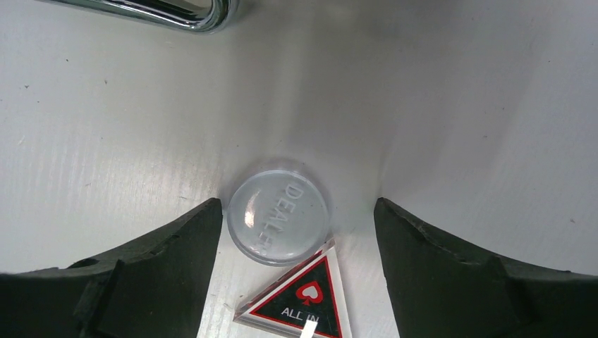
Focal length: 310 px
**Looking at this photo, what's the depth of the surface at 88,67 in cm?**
13.5

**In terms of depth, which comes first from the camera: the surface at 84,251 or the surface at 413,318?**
surface at 413,318

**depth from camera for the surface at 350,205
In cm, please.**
15.1

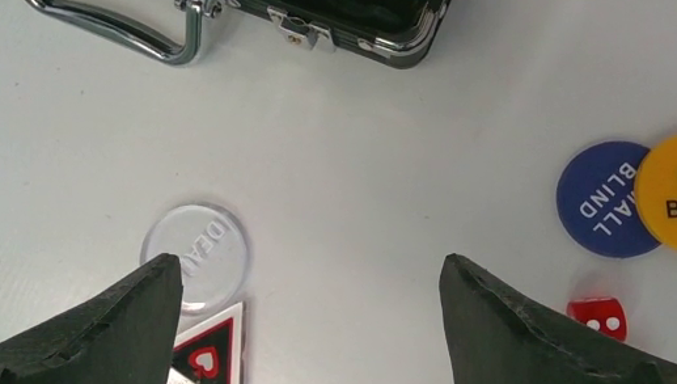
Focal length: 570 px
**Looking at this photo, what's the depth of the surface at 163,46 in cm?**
26.5

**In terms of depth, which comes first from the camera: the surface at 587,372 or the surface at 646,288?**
surface at 587,372

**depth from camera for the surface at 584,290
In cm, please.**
23.3

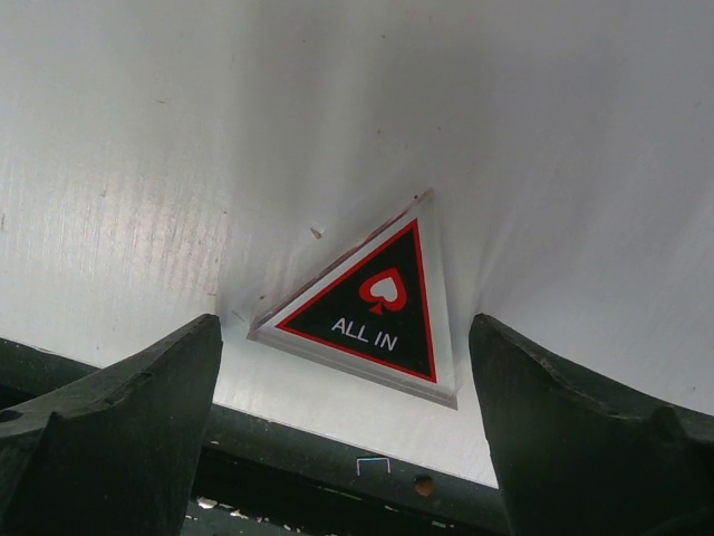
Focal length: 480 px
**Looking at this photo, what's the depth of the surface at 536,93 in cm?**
12.9

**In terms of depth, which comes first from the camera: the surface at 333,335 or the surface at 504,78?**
surface at 504,78

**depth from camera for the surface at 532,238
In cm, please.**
14.3

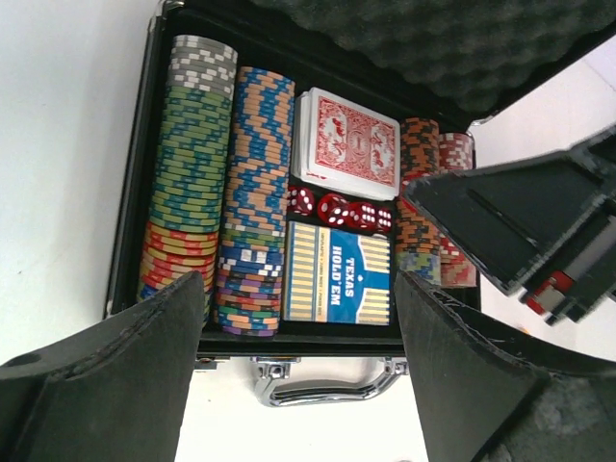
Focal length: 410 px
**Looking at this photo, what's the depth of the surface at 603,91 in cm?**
69.9

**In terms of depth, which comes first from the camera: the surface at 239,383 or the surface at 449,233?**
surface at 449,233

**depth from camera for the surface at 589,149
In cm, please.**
16.8

